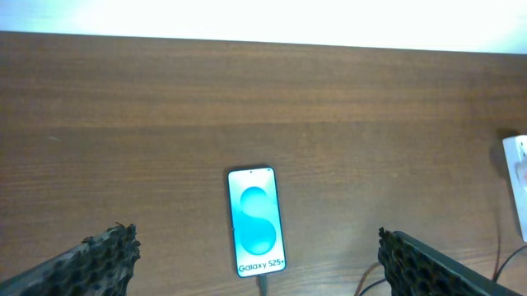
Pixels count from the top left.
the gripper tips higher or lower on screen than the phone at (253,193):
lower
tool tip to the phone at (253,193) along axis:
26.9 centimetres
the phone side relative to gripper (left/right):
left
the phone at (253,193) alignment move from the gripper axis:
1.7 centimetres to the left, 17.2 centimetres down
